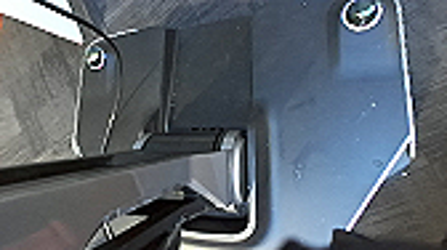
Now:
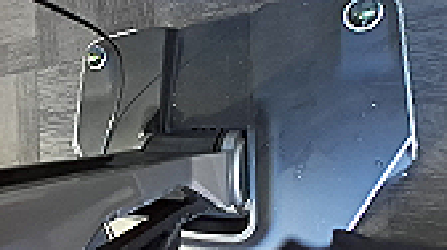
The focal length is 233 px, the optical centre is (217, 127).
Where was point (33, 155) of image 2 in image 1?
hidden
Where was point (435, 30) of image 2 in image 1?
out of view
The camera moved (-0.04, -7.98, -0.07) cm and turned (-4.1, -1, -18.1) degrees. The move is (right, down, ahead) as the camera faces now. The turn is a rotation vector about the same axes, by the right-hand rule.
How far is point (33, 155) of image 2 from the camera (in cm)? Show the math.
Match in image 1: hidden, so can't triangulate
Depth ≈ 100.2 cm
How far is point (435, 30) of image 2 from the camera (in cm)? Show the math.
Match in image 1: out of view, so can't triangulate
Depth ≈ 53.8 cm
